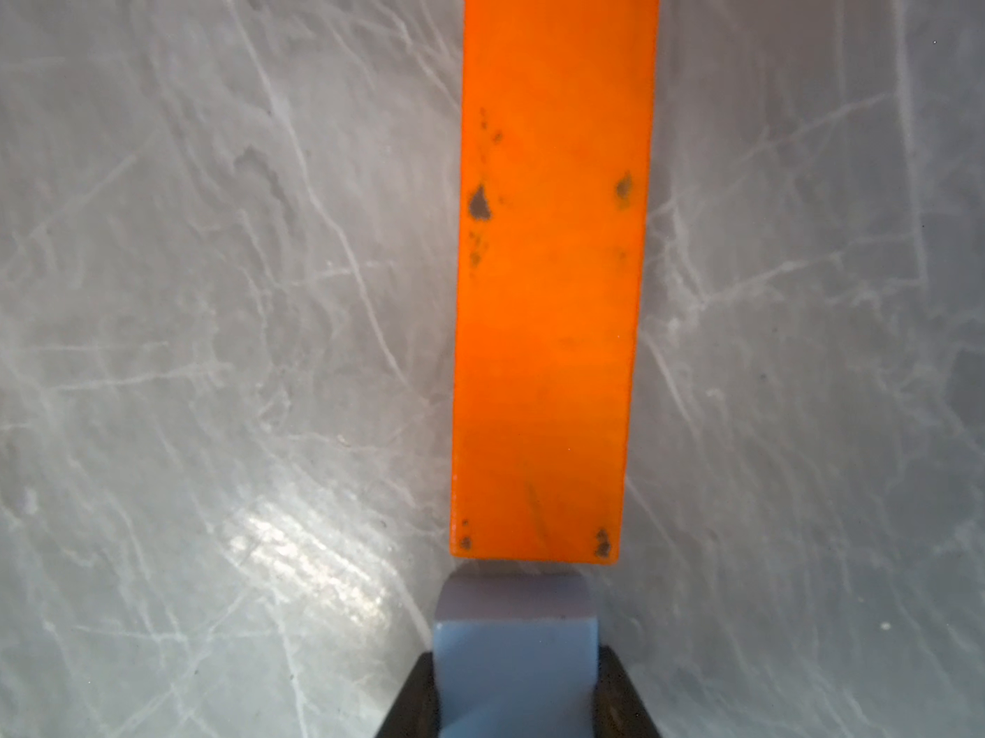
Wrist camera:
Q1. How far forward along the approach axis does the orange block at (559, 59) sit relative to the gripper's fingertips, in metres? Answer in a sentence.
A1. Along the tool axis, the orange block at (559, 59) sits beyond the tool tip by 0.020 m.

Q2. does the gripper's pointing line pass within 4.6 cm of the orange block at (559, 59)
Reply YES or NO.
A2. NO

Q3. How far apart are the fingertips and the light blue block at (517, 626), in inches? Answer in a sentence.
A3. From the fingertips, the distance to the light blue block at (517, 626) comes to 0.9 in.

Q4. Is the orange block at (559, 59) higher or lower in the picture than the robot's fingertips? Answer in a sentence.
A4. The orange block at (559, 59) is higher in the picture.

